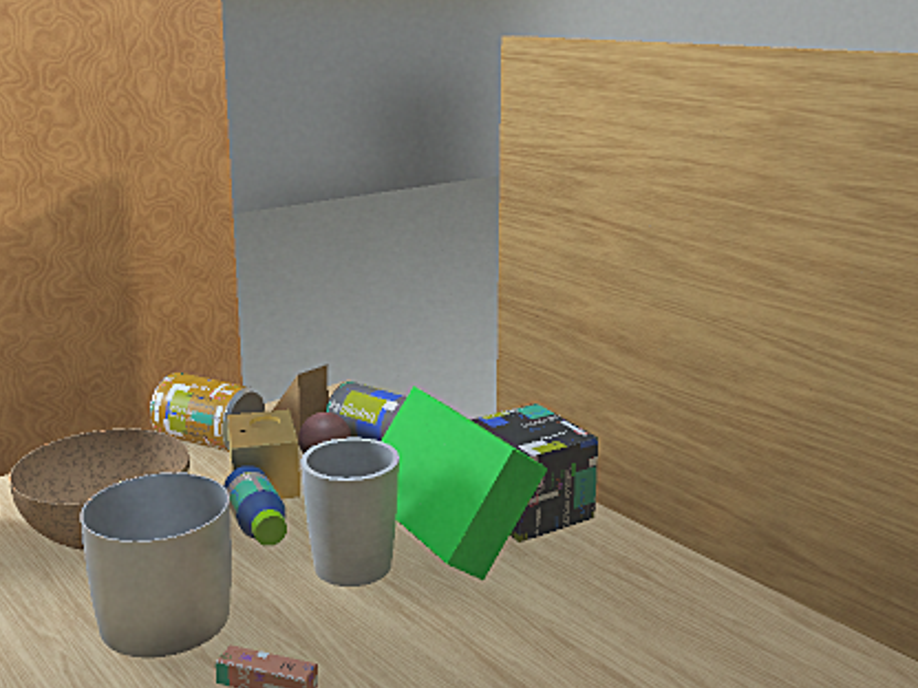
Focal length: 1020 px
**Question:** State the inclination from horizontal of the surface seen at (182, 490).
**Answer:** About 90 degrees.

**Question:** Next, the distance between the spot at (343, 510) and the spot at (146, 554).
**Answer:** About 17 centimeters.

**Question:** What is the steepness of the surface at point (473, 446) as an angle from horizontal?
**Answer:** About 53 degrees.

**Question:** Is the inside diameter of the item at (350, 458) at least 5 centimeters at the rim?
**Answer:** Yes.

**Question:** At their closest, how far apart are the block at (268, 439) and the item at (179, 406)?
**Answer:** About 1 centimeter.

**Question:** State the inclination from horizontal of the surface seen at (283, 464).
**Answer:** About 90 degrees.

